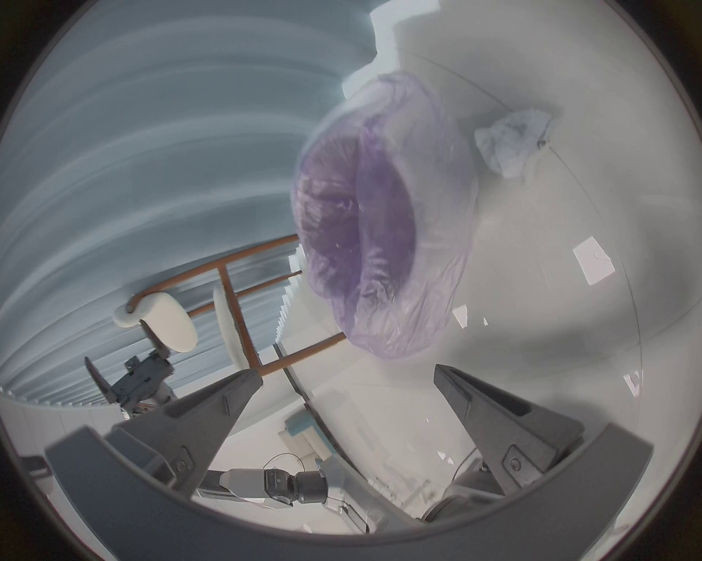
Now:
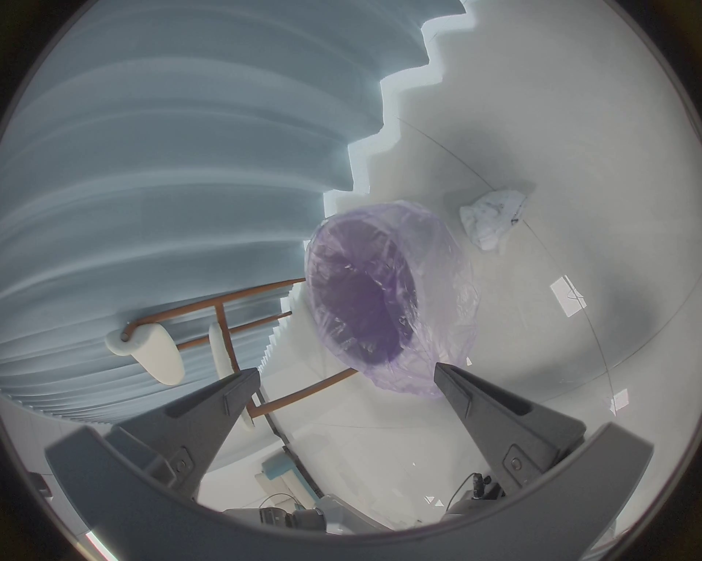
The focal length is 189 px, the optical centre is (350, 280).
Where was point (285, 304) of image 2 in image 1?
[293, 262]
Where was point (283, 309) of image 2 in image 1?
[292, 268]
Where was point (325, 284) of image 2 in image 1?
[317, 227]
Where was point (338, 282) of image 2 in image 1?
[332, 223]
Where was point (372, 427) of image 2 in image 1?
[383, 386]
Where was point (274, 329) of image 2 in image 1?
[285, 289]
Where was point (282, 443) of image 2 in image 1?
[303, 400]
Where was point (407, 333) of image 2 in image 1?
[404, 270]
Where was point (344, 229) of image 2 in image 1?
[328, 156]
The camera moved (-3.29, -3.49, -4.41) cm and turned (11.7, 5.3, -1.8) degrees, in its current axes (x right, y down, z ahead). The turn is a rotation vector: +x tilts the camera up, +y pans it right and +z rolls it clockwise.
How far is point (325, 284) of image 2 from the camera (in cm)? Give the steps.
In image 1: (317, 227)
Lens distortion: small
With the camera's turn undone = (317, 227) rotated by (-11.7, -5.3, 1.8) degrees = (301, 265)
Disparity in x = 301 − 325 = -24 px
Pixels from centre = 301 − 350 = -49 px
Depth = (focal length × move right − pixels from centre × move ahead) ÷ disparity = (189 × (-3.29) − (-49) × (-4.41)) ÷ (-24) = (-621.81 − 216.09) ÷ (-24) = -837.9 ÷ (-24) = 34.9 cm
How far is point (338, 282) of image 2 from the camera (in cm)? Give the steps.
In image 1: (332, 223)
Lens distortion: small
With the camera's turn undone = (332, 223) rotated by (-11.7, -5.3, 1.8) degrees = (316, 262)
Disparity in x = 316 − 338 = -22 px
Pixels from centre = 316 − 350 = -34 px
Depth = (focal length × move right − pixels from centre × move ahead) ÷ disparity = (189 × (-3.29) − (-34) × (-4.41)) ÷ (-22) = (-621.81 − 149.94) ÷ (-22) = -771.75 ÷ (-22) = 35.1 cm
